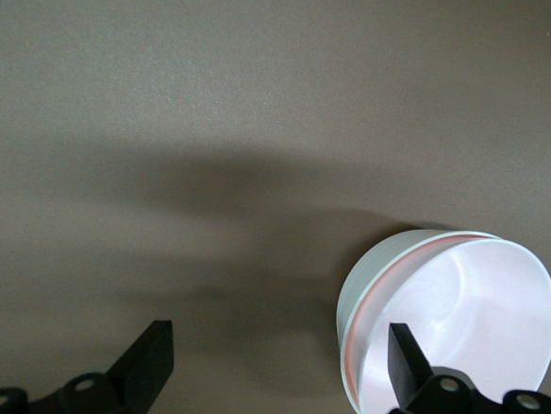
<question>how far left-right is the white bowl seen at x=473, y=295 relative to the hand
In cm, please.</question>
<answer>11.4 cm right or so.</answer>
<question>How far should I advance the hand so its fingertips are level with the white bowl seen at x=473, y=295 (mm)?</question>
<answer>About 59 mm along the axis.</answer>
